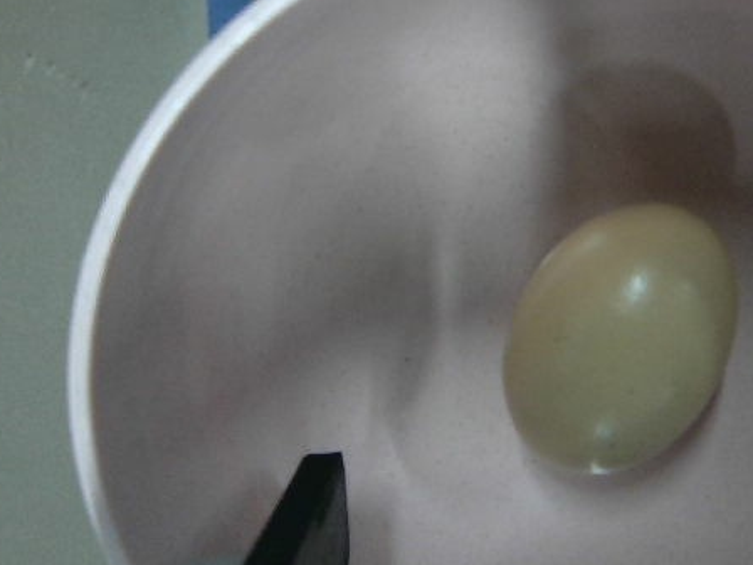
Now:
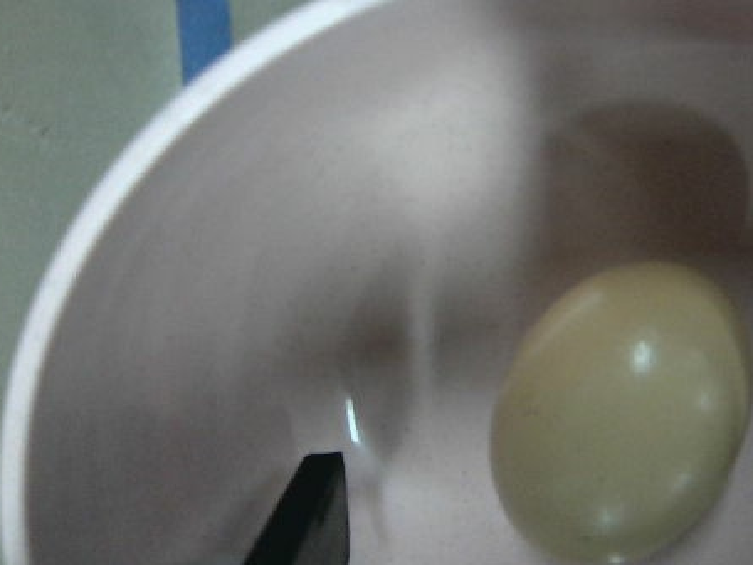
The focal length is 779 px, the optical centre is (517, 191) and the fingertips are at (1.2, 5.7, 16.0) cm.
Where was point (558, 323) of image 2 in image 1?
[565, 261]
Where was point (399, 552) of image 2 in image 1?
[418, 474]
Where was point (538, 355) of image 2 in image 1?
[546, 290]
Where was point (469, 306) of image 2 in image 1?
[482, 253]
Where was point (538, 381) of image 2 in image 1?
[544, 314]
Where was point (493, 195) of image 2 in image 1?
[507, 148]
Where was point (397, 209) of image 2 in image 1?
[416, 158]
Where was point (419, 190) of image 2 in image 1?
[439, 141]
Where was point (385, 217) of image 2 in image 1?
[405, 166]
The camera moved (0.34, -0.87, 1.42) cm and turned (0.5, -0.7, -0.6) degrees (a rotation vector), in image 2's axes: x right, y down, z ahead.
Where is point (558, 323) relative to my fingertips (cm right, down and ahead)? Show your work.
In image 1: (565, 261)
Lens distortion: small
Without the rotation = (565, 261) rotated by (-0.5, 0.7, 0.6) degrees = (574, 268)
Parallax in y = 268 - 323 = -55 px
Pixels from centre = 268 - 191 = 77 px
Depth = (focal length · move down - pixels from centre · move ahead) / parallax = (779 · (-0.87) - 77 · 1.42) / (-55) = (-677.73 - 109.34) / (-55) = -787.07 / (-55) = 14.3 cm
Right of the camera = (x - centre x) · depth / focal length = (558 - 517) · 14.3 / 779 = 0.8 cm
Down from the camera = (y - centre y) · depth / focal length = (323 - 191) · 14.3 / 779 = 2.4 cm
Offset = (right, down, depth) - fingertips = (0.8, 2.4, 14.3) - (1.2, 5.7, 16.0) = (-0.4, -3.3, -1.7) cm
Would closing now pinch that exact spot? no
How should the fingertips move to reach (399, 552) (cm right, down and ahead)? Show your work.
In image 1: (418, 474)
Lens distortion: small
Without the rotation = (418, 474) rotated by (-0.5, 0.7, 0.6) degrees = (424, 480)
Parallax in y = 480 - 552 = -72 px
Pixels from centre = 480 - 191 = 289 px
Depth = (focal length · move down - pixels from centre · move ahead) / parallax = (779 · (-0.87) - 289 · 1.42) / (-72) = (-677.73 - 410.38) / (-72) = -1088.11 / (-72) = 15.1 cm
Right of the camera = (x - centre x) · depth / focal length = (399 - 517) · 15.1 / 779 = -2.3 cm
Down from the camera = (y - centre y) · depth / focal length = (552 - 191) · 15.1 / 779 = 7.0 cm
Offset = (right, down, depth) - fingertips = (-2.3, 7.0, 15.1) - (1.2, 5.7, 16.0) = (-3.5, 1.3, -0.9) cm
Would closing now pinch that exact spot? maybe
